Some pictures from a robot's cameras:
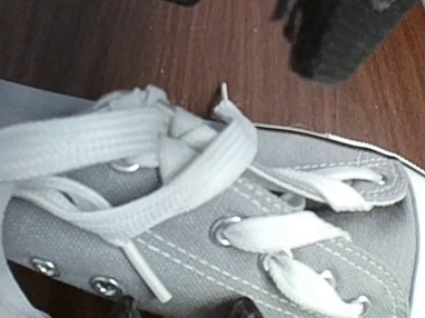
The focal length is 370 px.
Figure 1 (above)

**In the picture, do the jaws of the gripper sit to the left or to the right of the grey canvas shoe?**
right

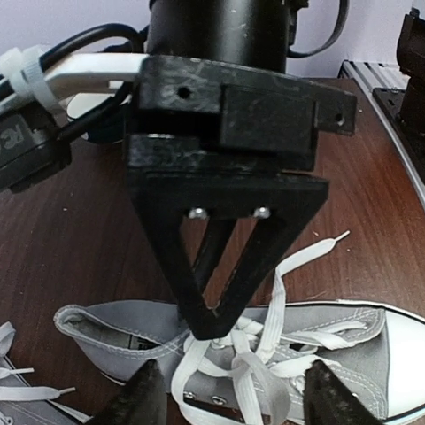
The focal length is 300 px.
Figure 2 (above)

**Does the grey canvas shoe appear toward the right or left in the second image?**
right

